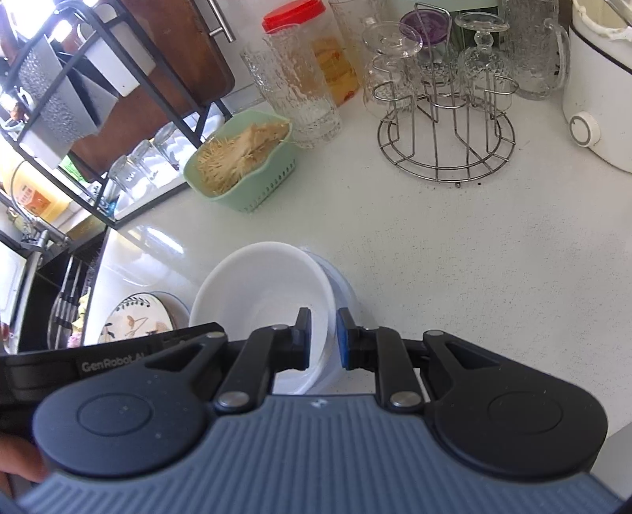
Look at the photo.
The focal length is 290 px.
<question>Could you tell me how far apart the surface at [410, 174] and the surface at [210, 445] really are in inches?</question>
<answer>Somewhere around 12.2 inches.</answer>
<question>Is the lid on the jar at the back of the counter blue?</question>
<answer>No, the jar's lid is red.</answer>
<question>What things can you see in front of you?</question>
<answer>I can see white bowls, small plates, a green basket, drinking glasses, a wire stand, a jar with a red lid, a black rack and part of a white appliance.</answer>
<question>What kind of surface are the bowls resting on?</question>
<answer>A white kitchen countertop.</answer>
